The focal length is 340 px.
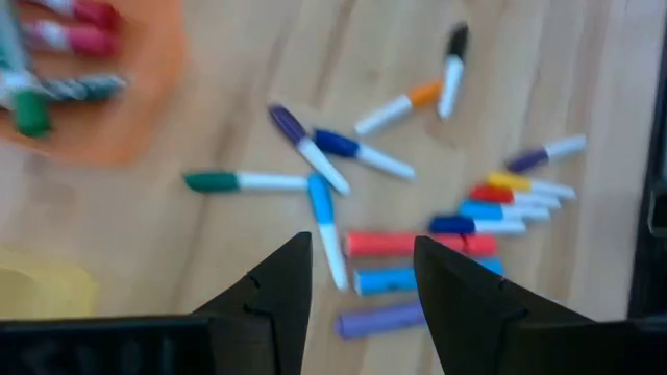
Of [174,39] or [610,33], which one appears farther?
[610,33]

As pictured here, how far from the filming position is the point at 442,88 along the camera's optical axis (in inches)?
11.34

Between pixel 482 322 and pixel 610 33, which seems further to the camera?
pixel 610 33

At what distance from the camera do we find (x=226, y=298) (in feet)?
0.21

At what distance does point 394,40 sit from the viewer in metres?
0.29

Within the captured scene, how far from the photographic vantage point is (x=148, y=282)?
0.759ft

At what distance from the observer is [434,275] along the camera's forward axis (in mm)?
89

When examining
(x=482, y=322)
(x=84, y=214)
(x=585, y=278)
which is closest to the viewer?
(x=482, y=322)

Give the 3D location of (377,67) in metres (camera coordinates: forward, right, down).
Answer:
(0.284, 0.035, -0.104)

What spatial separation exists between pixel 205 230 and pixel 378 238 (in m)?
0.13

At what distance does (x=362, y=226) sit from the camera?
265 mm

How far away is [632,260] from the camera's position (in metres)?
0.31

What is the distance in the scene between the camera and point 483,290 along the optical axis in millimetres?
70

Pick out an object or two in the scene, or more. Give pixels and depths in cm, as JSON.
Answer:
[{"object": "red marker", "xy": [385, 244], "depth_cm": 25.2}]

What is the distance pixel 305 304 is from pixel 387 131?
8.23 inches

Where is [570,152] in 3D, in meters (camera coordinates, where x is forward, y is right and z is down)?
(0.312, 0.219, -0.036)

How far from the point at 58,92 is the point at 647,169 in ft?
1.64

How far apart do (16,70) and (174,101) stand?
0.302ft
